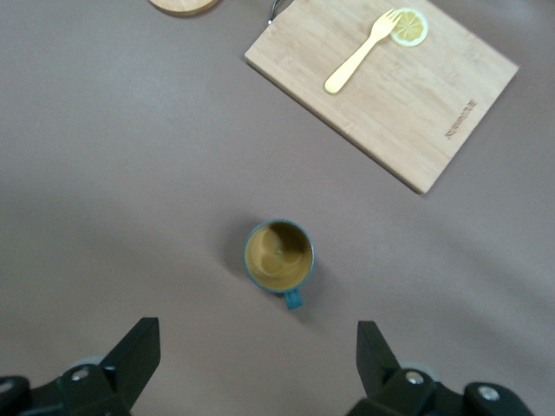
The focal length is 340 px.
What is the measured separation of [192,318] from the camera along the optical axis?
1.540 ft

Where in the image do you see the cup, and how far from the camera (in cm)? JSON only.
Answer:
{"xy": [278, 258], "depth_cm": 47.7}

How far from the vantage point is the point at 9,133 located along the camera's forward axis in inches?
19.03

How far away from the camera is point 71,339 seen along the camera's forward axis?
46.3 centimetres

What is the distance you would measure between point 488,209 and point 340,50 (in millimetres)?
319

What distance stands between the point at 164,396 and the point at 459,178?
1.715 ft

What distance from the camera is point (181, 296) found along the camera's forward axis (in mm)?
471

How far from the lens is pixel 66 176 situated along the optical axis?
0.481 meters

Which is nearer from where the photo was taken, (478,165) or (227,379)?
(227,379)

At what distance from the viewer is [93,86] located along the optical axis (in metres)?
0.492

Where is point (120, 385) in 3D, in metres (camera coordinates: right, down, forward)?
(-0.055, 0.060, 0.115)

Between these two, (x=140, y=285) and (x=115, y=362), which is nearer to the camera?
(x=115, y=362)

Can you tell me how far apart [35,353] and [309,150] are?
0.476m

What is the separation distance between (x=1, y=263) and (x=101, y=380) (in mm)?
500

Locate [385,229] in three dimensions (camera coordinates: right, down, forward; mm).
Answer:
(152, 25, 485)

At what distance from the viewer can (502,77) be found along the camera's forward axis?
1.623 feet

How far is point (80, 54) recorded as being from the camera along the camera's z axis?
0.495 meters

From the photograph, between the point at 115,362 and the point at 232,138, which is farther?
the point at 232,138
